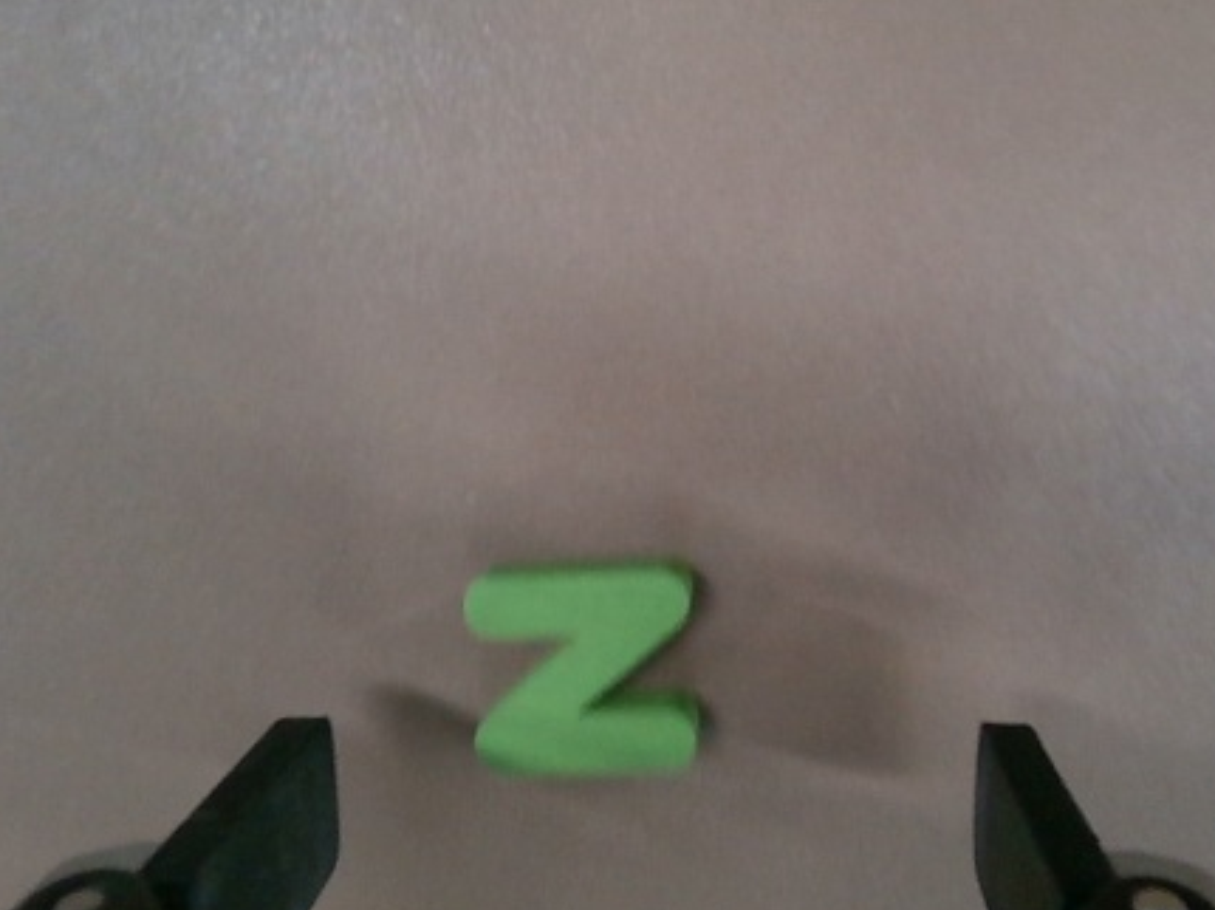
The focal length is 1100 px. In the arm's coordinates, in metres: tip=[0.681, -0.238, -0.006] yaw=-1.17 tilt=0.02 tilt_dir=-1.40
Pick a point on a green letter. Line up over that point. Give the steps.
Green letter: pixel (566, 724)
Going straight down, the gripper lands at: (655, 777)
Offset right in the picture ≈ -0.012 m
Offset up in the picture ≈ 0.012 m
Picture right, in the arm's axes = (cos(yaw), sin(yaw)) = (cos(-1.17), sin(-1.17)) = (0.390, -0.921)
Picture up, in the arm's axes = (-sin(yaw), cos(yaw)) = (0.921, 0.390)
Move = offset right × picture right + offset up × picture up = -0.012 × (0.390, -0.921) + 0.012 × (0.921, 0.390) = (0.006, 0.016) m
New position = tip + move = (0.681, -0.238) + (0.006, 0.016) = (0.687, -0.222) m
Length of the move = √(0.006² + 0.016²) = 0.017 m
Lined up already (within 0.02 m)? 0.017 < 0.02, so yes
